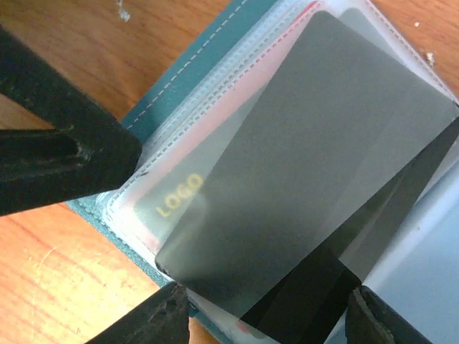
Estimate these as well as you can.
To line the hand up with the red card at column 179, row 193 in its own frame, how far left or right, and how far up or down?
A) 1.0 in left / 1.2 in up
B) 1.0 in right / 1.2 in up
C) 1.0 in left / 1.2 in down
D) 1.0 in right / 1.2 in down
A)
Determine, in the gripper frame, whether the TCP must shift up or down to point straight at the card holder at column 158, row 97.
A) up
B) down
A)
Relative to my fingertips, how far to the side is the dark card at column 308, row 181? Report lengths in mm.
10 mm right.
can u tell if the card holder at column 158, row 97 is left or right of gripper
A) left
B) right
A)
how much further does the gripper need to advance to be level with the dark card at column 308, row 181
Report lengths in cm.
1.2 cm.
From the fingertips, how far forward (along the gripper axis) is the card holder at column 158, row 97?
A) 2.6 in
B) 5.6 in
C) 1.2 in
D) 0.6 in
C)
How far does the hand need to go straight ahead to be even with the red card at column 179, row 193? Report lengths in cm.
0.9 cm.
